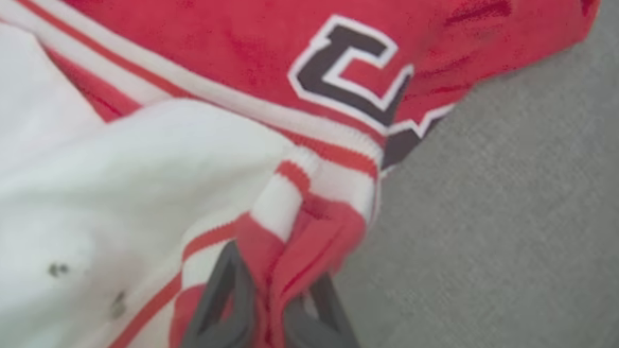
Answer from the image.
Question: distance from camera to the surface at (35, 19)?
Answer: 13.3 cm

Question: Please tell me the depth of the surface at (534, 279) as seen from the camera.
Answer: 17.8 cm

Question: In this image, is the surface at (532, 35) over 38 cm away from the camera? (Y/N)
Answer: N

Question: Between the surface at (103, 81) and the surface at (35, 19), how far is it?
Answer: 2.4 cm

